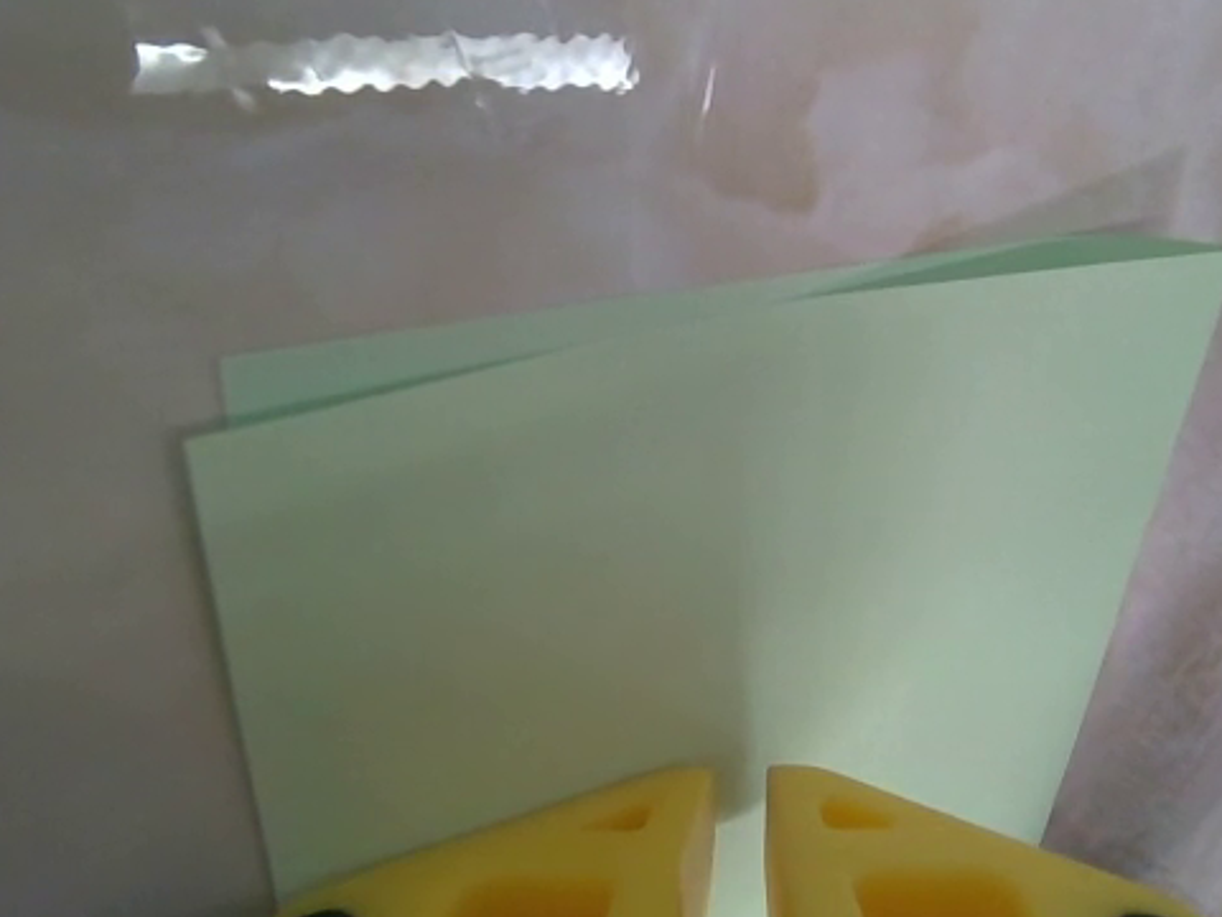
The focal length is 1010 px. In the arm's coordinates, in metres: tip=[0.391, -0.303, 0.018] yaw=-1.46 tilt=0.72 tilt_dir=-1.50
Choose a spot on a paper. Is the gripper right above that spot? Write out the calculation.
Paper: pixel (828, 531)
Spot straight below the gripper: (719, 797)
Gap right in the picture ≈ 0.012 m
Gap up in the picture ≈ 0.026 m
Picture right, in the arm's axes = (cos(yaw), sin(yaw)) = (cos(-1.46), sin(-1.46)) = (0.111, -0.994)
Picture up, in the arm's axes = (-sin(yaw), cos(yaw)) = (0.994, 0.111)
Move = gap right · picture right + gap up · picture up = 0.012 · (0.111, -0.994) + 0.026 · (0.994, 0.111) = (0.027, -0.009) m
New position = tip + move = (0.391, -0.303) + (0.027, -0.009) = (0.418, -0.312) m
Distance to move = √(0.027² + (-0.009)²) = 0.028 m
Lined up (within 0.02 m)? 0.028 ≥ 0.02, so no
